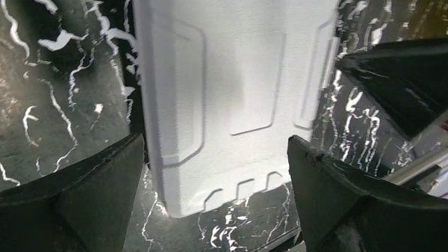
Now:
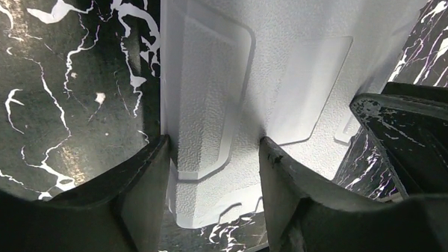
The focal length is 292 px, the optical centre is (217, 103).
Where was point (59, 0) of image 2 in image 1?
[62, 31]
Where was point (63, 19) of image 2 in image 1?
[65, 46]
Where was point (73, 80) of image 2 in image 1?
[76, 94]
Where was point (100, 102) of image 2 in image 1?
[99, 111]
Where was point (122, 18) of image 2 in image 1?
[111, 40]
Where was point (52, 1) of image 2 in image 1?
[57, 32]
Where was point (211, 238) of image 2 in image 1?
[213, 241]
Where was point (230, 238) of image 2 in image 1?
[231, 241]
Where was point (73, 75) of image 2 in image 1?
[76, 90]
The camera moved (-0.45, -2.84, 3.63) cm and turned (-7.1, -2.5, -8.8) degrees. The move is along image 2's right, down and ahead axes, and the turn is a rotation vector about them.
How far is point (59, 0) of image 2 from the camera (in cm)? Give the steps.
Match in image 1: (62, 31)
Lens distortion: small
Without the rotation = (62, 31) rotated by (7.1, 2.5, 8.8) degrees = (87, -30)
Shift in y = -30 - 0 = -30 px
Pixels from centre = -30 - 103 = -133 px
Depth = (focal length * move down - pixels from centre * move ahead) / shift = (292 * (-2.84) - (-133) * 3.63) / (-30) = (-829.28 - (-482.79)) / (-30) = -346.49 / (-30) = 11.5 cm
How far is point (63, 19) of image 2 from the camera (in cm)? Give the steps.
Match in image 1: (65, 46)
Lens distortion: small
Without the rotation = (65, 46) rotated by (7.1, 2.5, 8.8) degrees = (89, -13)
Shift in y = -13 - 19 = -32 px
Pixels from centre = -13 - 103 = -116 px
Depth = (focal length * move down - pixels from centre * move ahead) / shift = (292 * (-2.84) - (-116) * 3.63) / (-32) = (-829.28 - (-421.08)) / (-32) = -408.2 / (-32) = 12.8 cm
